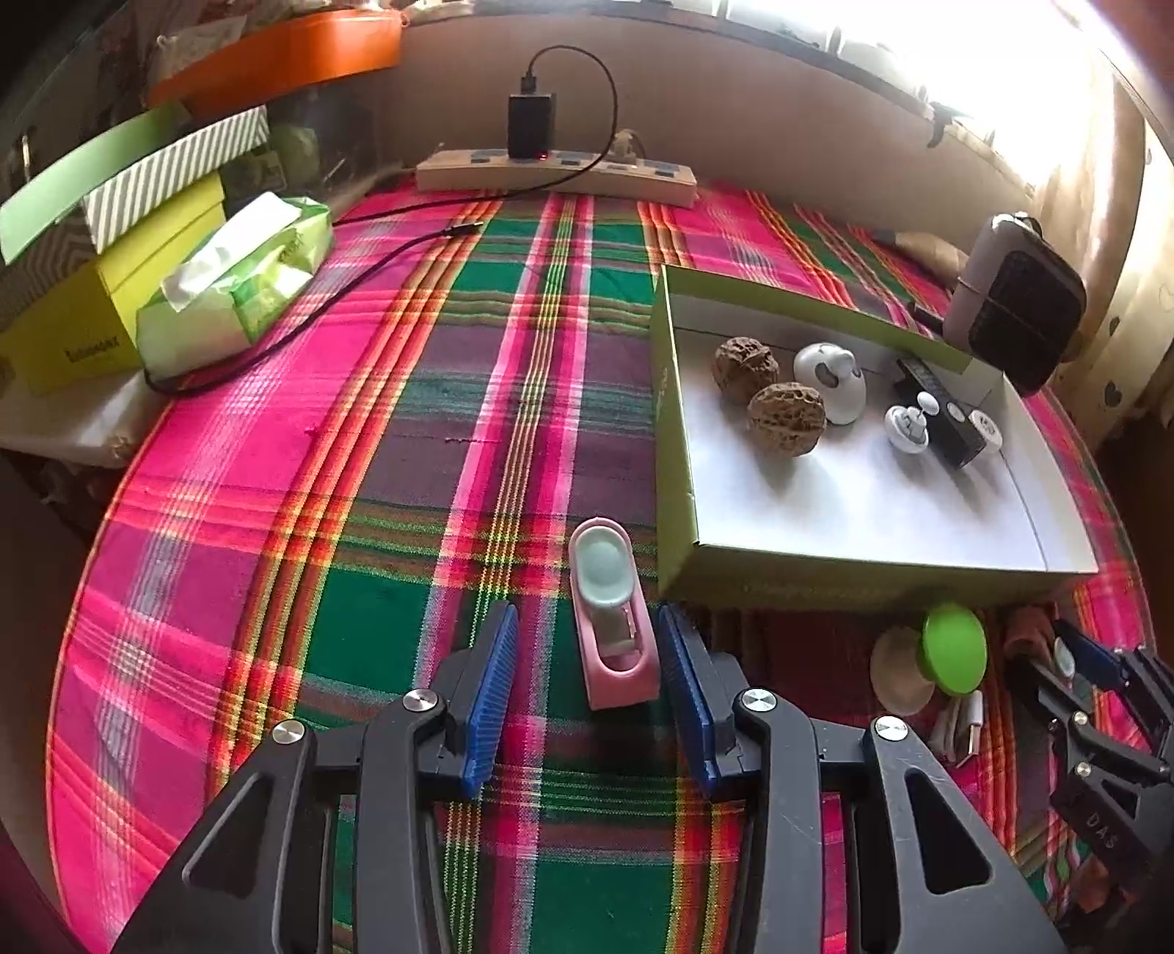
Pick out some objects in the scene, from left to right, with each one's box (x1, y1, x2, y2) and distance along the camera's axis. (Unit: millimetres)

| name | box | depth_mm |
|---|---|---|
| white power strip | [415, 149, 697, 208] | 315 |
| black power adapter | [507, 79, 555, 159] | 285 |
| pink plastic peeler | [568, 517, 660, 710] | 109 |
| green cardboard box | [651, 266, 1097, 611] | 155 |
| brown walnut | [711, 337, 779, 406] | 168 |
| brown walnut | [748, 382, 826, 456] | 152 |
| white round figurine | [793, 343, 867, 426] | 176 |
| white round figurine | [883, 392, 940, 454] | 171 |
| black rectangular device | [895, 355, 985, 469] | 169 |

